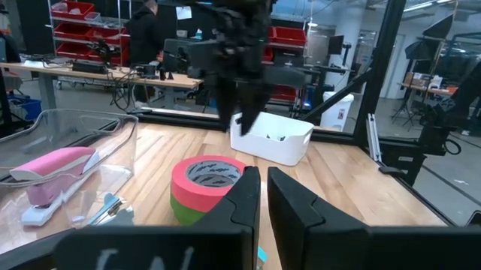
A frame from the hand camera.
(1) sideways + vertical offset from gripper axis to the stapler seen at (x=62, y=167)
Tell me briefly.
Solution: Move the gripper 10.6in left and 4.1in down.
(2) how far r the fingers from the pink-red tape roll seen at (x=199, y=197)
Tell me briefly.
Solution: 8.3in, roughly.
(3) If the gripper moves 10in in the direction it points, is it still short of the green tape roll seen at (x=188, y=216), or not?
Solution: No.
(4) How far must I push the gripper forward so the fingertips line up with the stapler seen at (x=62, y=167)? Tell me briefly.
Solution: 8.4in from the fingertips.
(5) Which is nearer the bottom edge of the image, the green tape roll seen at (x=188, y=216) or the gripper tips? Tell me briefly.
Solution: The green tape roll seen at (x=188, y=216) is closer to the bottom edge than the gripper tips.
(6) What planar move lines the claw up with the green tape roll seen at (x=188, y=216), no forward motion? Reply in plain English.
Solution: 3.2in left and 6.0in down to line up with the green tape roll seen at (x=188, y=216).
